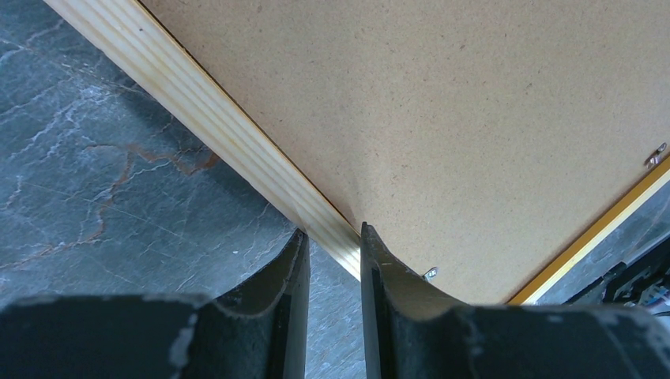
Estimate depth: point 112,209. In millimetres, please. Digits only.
120
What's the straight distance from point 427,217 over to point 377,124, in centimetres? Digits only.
6.8
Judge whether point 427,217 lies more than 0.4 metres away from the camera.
no
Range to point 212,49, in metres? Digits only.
0.108
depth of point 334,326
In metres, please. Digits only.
0.075
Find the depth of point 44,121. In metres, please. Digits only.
0.100
